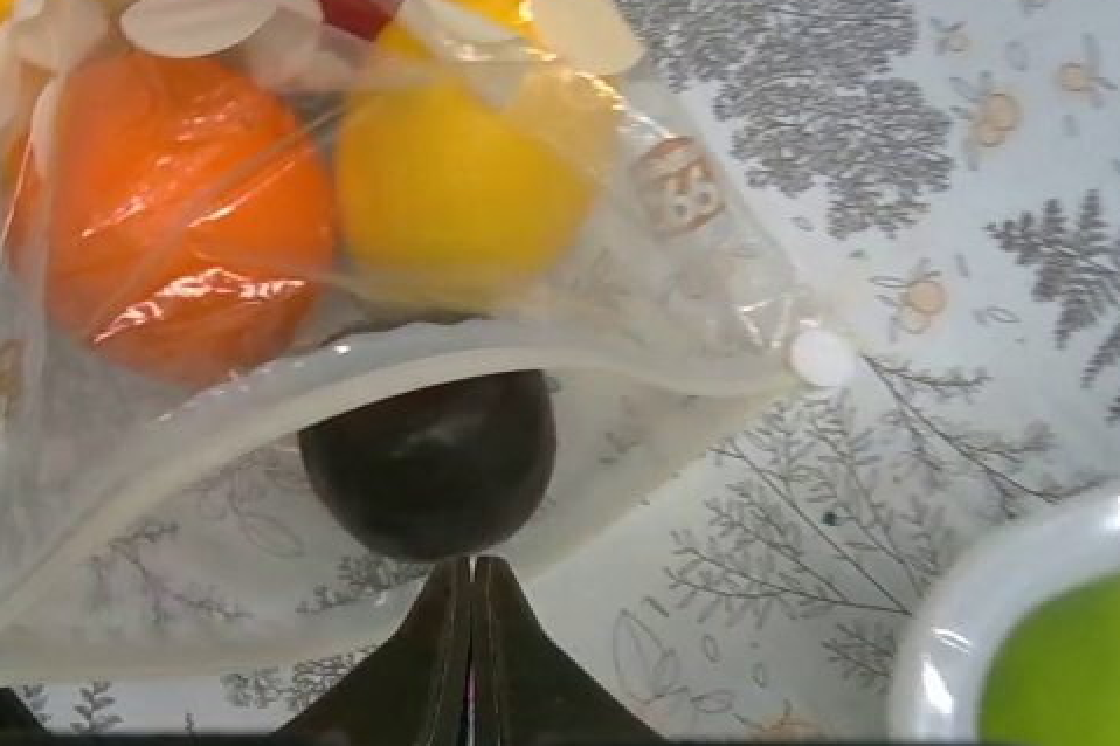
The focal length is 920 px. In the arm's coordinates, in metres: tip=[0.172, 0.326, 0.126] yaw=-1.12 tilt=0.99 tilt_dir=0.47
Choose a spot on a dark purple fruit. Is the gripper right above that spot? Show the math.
Dark purple fruit: pixel (431, 473)
Where the gripper would land: (493, 576)
Offset right in the image ≈ -0.012 m
Offset up in the image ≈ 0.023 m
Image right, in the arm's axes = (cos(yaw), sin(yaw)) = (cos(-1.12), sin(-1.12)) = (0.436, -0.900)
Image up, in the arm's axes = (-sin(yaw), cos(yaw)) = (0.900, 0.436)
Move = offset right * image right + offset up * image up = -0.012 * (0.436, -0.900) + 0.023 * (0.900, 0.436) = (0.015, 0.021) m
Goal = tip + move = (0.172, 0.326) + (0.015, 0.021) = (0.187, 0.347) m
Length of the move = sqrt(0.015^2 + 0.021^2) = 0.026 m
Lined up (within 0.02 m)? 0.026 >= 0.02, so no
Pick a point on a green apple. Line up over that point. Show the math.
Green apple: pixel (1107, 684)
Where the gripper would land: (493, 576)
Offset right in the image ≈ 0.113 m
Offset up in the image ≈ -0.019 m
Image right, in the arm's axes = (cos(yaw), sin(yaw)) = (cos(-1.12), sin(-1.12)) = (0.436, -0.900)
Image up, in the arm's axes = (-sin(yaw), cos(yaw)) = (0.900, 0.436)
Move = offset right * image right + offset up * image up = 0.113 * (0.436, -0.900) + (-0.019) * (0.900, 0.436) = (0.032, -0.110) m
Goal = tip + move = (0.172, 0.326) + (0.032, -0.110) = (0.204, 0.216) m
Length of the move = sqrt(0.032^2 + (-0.110)^2) = 0.115 m
Lined up before moving (within 0.02 m)? 0.115 >= 0.02, so no
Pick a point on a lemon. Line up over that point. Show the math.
Lemon: pixel (464, 195)
Where the gripper would land: (493, 576)
Offset right in the image ≈ -0.004 m
Offset up in the image ≈ 0.083 m
Image right, in the arm's axes = (cos(yaw), sin(yaw)) = (cos(-1.12), sin(-1.12)) = (0.436, -0.900)
Image up, in the arm's axes = (-sin(yaw), cos(yaw)) = (0.900, 0.436)
Move = offset right * image right + offset up * image up = -0.004 * (0.436, -0.900) + 0.083 * (0.900, 0.436) = (0.073, 0.040) m
Goal = tip + move = (0.172, 0.326) + (0.073, 0.040) = (0.245, 0.366) m
Length of the move = sqrt(0.073^2 + 0.040^2) = 0.083 m
Lined up before moving (within 0.02 m)? 0.083 >= 0.02, so no
